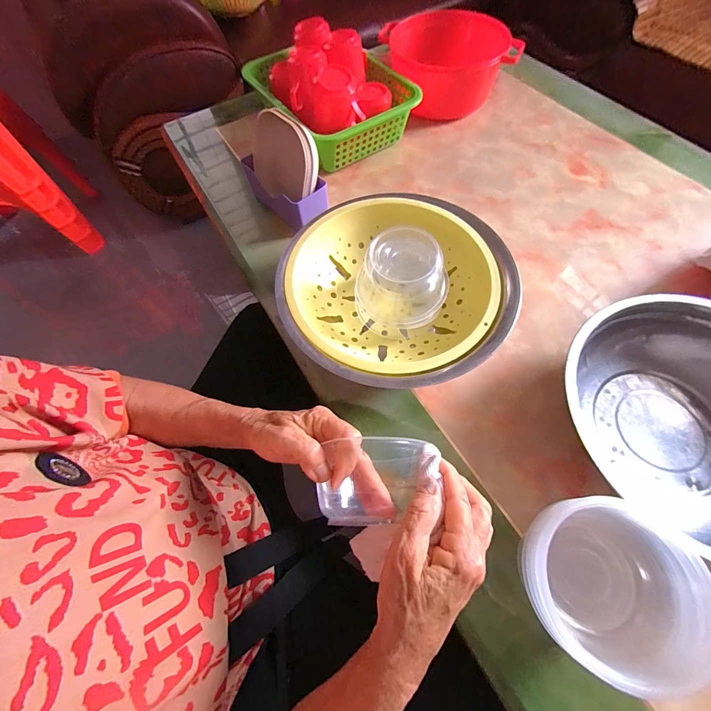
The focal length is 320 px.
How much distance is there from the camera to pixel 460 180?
0.567 m

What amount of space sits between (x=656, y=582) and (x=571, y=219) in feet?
1.581

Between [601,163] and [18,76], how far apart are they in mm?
1761

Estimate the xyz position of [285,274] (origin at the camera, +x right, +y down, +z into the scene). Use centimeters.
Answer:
(-8.6, -9.9, 39.7)

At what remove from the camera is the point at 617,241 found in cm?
48.8

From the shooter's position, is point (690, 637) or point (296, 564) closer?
point (690, 637)

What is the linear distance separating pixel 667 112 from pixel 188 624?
58.31 inches

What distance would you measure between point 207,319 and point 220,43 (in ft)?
3.327

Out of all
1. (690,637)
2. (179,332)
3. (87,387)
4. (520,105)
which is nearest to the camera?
(690,637)

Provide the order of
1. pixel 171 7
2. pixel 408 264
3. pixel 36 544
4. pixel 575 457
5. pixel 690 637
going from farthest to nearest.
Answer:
pixel 171 7
pixel 408 264
pixel 575 457
pixel 690 637
pixel 36 544

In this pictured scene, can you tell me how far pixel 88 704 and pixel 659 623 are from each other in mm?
367

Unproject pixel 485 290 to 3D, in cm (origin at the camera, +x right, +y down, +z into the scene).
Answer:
(16.4, -8.2, 40.9)

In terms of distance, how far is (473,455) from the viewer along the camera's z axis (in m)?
0.363

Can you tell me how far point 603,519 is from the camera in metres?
0.284

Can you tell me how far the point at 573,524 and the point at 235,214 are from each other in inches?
35.25

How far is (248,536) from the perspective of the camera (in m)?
0.370

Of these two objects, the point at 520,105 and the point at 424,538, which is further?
the point at 520,105

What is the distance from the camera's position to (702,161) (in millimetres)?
547

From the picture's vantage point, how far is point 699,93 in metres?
0.851

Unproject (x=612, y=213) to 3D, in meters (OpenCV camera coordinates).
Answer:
(0.404, -0.224, 0.511)

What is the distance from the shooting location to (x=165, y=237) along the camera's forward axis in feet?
4.285

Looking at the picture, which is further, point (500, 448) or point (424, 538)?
point (500, 448)

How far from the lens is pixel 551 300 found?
0.449 meters
